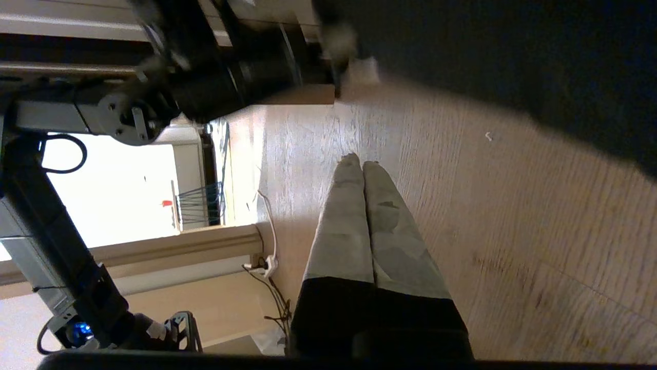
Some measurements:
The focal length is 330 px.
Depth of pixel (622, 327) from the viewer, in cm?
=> 28.6 cm.
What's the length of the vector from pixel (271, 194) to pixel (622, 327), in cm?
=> 116.1 cm.
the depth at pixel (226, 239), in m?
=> 1.462 m.
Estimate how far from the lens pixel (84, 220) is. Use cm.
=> 281.0 cm.
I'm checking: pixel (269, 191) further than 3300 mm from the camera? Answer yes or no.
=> No.
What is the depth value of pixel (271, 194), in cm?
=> 133.3 cm.
